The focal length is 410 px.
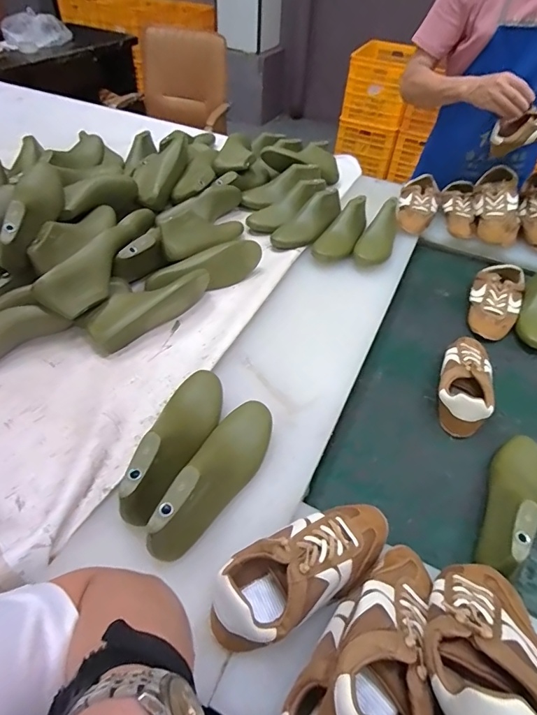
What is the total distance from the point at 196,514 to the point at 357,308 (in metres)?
0.55

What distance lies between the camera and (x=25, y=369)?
2.303 feet

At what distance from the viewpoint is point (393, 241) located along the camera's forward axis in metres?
1.00

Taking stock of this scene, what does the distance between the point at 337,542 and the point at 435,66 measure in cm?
133.0

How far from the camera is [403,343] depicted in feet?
2.85

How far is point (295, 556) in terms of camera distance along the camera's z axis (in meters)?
0.46

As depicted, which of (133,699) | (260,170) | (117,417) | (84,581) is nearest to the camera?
(133,699)

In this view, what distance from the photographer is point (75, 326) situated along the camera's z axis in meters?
0.77

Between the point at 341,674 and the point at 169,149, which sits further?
the point at 169,149

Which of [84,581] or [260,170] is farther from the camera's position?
[260,170]

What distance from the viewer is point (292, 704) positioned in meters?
0.39

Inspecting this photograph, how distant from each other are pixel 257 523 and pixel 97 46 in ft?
8.43

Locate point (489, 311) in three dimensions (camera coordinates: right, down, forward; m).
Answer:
(0.488, -0.101, 0.906)

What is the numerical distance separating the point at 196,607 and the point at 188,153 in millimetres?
1024

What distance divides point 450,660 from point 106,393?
0.56m

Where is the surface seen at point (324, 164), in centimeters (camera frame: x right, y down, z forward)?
(16.8, -57.6, 122.2)

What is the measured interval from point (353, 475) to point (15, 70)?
2.35 metres

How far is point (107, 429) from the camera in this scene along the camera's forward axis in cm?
62.1

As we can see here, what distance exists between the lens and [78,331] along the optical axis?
76.8 centimetres

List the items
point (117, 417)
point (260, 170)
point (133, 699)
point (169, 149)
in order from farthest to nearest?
point (260, 170), point (169, 149), point (117, 417), point (133, 699)

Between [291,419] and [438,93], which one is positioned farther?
[438,93]

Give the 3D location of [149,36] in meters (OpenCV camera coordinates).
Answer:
(-0.622, -1.686, 2.151)

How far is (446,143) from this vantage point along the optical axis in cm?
124.3
